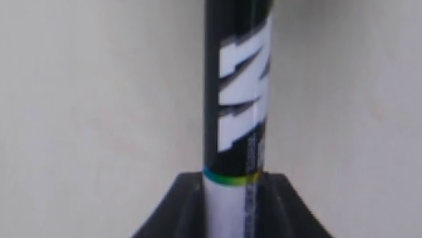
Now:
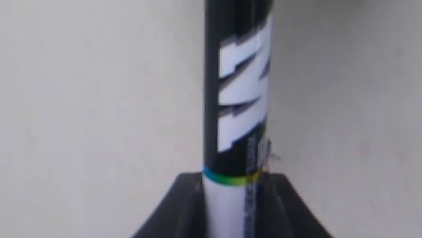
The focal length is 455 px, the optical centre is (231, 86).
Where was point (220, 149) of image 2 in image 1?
moved
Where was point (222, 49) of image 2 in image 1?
moved
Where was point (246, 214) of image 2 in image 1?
moved
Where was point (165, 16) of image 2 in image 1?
out of view
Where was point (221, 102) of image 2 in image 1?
moved
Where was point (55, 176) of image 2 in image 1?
out of view
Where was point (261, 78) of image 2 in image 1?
moved
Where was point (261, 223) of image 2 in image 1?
on the gripper
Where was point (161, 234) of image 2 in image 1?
on the gripper
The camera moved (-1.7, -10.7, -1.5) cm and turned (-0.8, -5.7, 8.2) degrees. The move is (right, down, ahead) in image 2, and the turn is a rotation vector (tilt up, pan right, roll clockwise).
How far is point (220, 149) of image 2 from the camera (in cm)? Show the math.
In image 1: it moved, so can't triangulate
Depth ≈ 9.4 cm
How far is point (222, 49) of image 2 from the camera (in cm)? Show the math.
In image 1: it moved, so can't triangulate
Depth ≈ 8.7 cm
